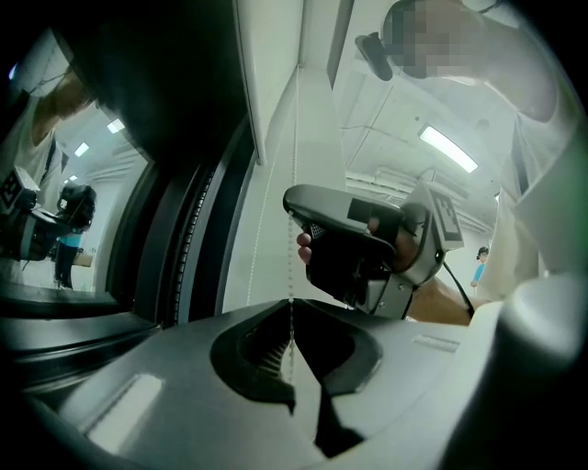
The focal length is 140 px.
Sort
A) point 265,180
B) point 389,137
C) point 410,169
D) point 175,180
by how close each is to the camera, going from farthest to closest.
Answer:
point 410,169 > point 389,137 > point 265,180 > point 175,180

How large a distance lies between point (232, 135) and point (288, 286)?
0.323 meters

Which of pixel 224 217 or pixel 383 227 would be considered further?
pixel 224 217

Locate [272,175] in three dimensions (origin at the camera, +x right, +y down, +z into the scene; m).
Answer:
(-0.048, -0.137, 0.310)

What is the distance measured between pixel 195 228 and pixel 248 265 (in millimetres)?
115

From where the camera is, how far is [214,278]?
0.206 meters

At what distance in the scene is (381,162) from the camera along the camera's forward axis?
1795mm

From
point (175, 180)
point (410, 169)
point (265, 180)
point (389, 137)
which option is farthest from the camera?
point (410, 169)

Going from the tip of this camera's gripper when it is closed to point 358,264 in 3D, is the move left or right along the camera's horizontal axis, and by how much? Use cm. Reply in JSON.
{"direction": "right", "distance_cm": 6.0}

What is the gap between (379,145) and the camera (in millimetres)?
1518

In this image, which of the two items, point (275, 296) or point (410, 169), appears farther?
point (410, 169)

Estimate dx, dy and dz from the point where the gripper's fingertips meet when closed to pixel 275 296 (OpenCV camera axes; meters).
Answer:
(-0.040, 0.060, 0.128)

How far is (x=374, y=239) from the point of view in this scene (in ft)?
0.325

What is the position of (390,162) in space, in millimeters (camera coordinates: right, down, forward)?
(1515, -1096, 1745)

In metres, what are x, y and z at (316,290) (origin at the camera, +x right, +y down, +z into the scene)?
(0.044, 0.106, 0.244)

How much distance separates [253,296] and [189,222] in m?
0.166

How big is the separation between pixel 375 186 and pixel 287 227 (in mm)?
2122

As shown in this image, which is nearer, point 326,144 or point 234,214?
point 234,214

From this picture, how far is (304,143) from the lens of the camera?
349 mm

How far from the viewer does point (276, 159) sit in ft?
1.071

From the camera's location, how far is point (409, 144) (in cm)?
135.1

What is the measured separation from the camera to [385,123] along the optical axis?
1.200 m

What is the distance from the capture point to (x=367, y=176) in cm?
174.2

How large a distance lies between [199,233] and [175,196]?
77 mm

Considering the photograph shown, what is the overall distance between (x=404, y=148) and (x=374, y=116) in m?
0.698

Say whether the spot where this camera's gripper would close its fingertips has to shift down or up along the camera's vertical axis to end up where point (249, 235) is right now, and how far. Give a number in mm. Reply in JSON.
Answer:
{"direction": "up", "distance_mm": 50}

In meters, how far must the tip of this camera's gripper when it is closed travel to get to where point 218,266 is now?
0.167
